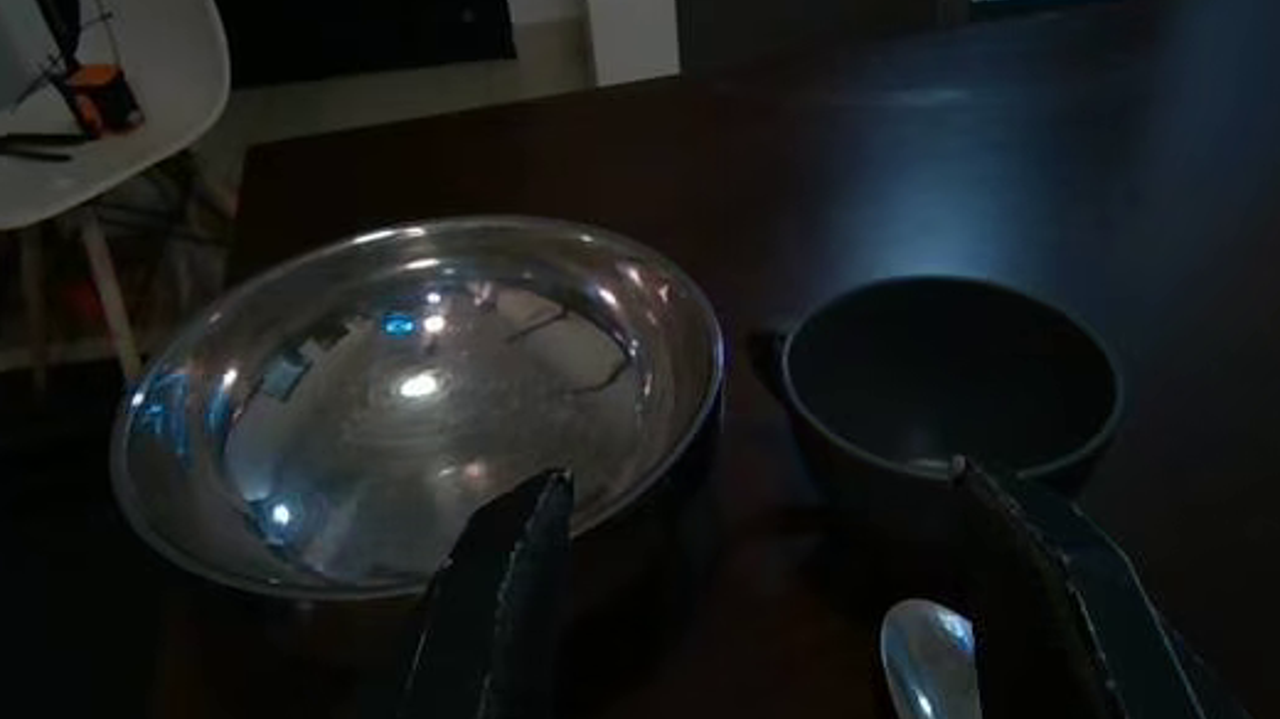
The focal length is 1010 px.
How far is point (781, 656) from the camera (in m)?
0.299
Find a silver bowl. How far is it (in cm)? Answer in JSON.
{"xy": [313, 441], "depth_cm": 31.5}
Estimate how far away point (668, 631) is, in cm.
30.9
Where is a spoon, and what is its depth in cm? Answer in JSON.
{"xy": [926, 638], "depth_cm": 28.2}
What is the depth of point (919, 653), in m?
0.279
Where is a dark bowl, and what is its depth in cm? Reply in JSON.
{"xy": [1012, 375], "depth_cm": 33.1}
